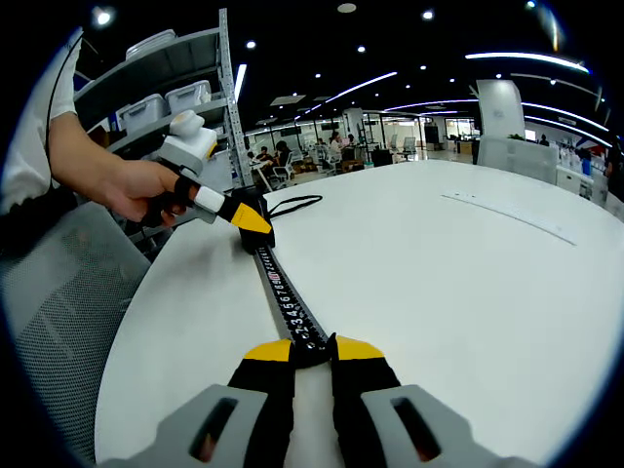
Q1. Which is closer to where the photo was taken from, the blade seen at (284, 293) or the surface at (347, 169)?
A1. the blade seen at (284, 293)

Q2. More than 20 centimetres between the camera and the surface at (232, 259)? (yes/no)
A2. yes

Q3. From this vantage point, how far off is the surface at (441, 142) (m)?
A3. 5.014 metres

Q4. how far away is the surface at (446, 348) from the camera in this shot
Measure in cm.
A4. 9.8 centimetres

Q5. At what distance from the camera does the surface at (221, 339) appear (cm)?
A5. 13.9 centimetres

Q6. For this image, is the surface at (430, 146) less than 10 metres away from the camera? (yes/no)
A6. yes

